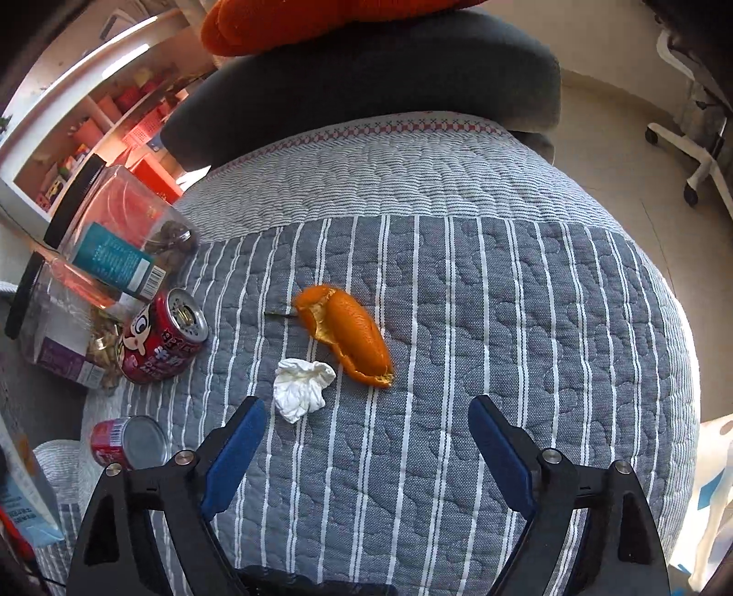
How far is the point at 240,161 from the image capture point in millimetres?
281

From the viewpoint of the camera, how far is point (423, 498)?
12.9 centimetres

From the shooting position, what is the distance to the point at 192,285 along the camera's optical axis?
8.85 inches

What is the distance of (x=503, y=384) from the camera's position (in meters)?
0.139

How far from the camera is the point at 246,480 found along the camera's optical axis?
0.511 feet

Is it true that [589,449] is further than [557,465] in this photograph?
Yes

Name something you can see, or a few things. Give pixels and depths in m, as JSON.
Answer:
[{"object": "orange peel", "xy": [348, 335], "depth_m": 0.155}, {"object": "quilt", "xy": [527, 321], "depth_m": 0.145}, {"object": "crumpled white tissue", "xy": [303, 388], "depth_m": 0.153}]

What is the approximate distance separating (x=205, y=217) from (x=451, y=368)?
28.8cm

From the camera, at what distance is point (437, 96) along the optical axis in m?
0.212

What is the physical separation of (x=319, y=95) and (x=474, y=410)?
0.317 meters

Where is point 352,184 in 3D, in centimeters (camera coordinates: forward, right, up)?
(20.6, -1.3, 10.9)

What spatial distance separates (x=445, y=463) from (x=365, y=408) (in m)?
0.055

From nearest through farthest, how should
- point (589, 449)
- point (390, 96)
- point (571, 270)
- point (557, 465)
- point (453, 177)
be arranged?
point (557, 465)
point (589, 449)
point (571, 270)
point (453, 177)
point (390, 96)

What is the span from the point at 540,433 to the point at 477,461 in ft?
0.127

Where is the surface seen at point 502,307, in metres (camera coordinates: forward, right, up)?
(0.152, 0.078, 0.008)

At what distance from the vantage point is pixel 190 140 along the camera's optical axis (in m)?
0.288

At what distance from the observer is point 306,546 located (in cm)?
13.1

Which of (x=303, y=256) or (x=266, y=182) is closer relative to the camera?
(x=303, y=256)
